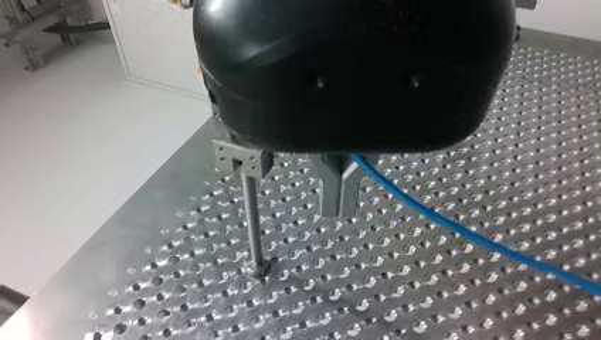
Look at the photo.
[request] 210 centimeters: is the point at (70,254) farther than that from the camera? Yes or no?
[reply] No.
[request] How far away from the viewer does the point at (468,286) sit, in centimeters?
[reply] Roughly 31.1 centimeters.
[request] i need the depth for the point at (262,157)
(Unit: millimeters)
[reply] Roughly 231 millimeters.
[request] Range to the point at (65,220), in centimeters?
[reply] Roughly 127.7 centimeters.
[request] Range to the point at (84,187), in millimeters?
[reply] Roughly 1368 millimeters.
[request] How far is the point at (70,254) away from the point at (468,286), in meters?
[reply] Roughly 1.173 meters.
